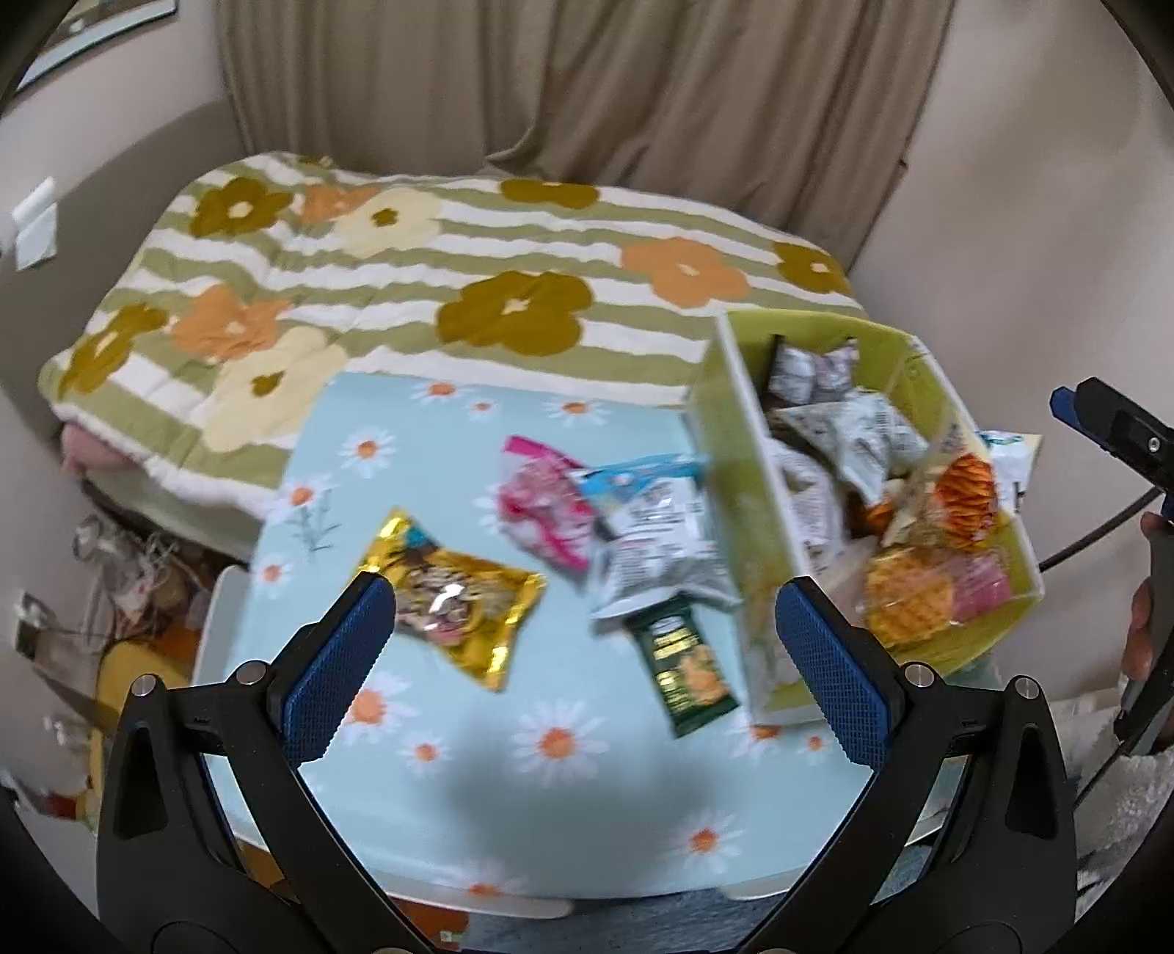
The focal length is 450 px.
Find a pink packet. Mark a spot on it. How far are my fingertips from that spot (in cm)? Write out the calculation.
Where the fingertips would meet: pixel (585, 567), depth ≈ 13.1 cm
Pink packet: pixel (544, 511), depth ≈ 31.0 cm
Ahead = object depth − fingertip depth = 31.0 − 13.1 = 17.9 cm
Right of the fingertips ≈ -2.9 cm
Down from the fingertips ≈ 0.8 cm
Straight-line distance = √(ahead² + right² + down²) = √(17.9² + (-2.9)² + 0.8²) = 18.2 cm
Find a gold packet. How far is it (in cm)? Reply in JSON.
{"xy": [467, 604], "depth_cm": 27.1}
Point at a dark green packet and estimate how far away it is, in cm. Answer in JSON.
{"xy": [679, 657], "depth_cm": 29.1}
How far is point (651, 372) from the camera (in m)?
0.727
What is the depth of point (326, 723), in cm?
6.6
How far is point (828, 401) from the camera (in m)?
0.338
